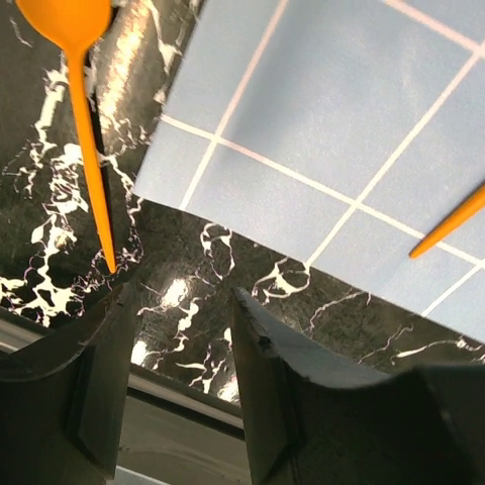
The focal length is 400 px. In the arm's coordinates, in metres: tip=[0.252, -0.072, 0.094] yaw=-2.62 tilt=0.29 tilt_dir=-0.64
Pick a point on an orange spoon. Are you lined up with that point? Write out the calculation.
Orange spoon: at (72, 24)
Where the gripper would land: (202, 197)
Gap right in the image ≈ -0.061 m
Gap up in the image ≈ 0.083 m
Image right, in the arm's axes = (cos(yaw), sin(yaw)) = (cos(-2.62), sin(-2.62)) = (-0.867, -0.498)
Image up, in the arm's axes = (-sin(yaw), cos(yaw)) = (0.498, -0.867)
Move = gap right * image right + gap up * image up = -0.061 * (-0.867, -0.498) + 0.083 * (0.498, -0.867) = (0.094, -0.042) m
Target = tip + move = (0.252, -0.072) + (0.094, -0.042) = (0.346, -0.114) m
Distance to move = sqrt(0.094^2 + (-0.042)^2) = 0.103 m
Lined up (within 0.02 m)? 0.103 >= 0.02, so no
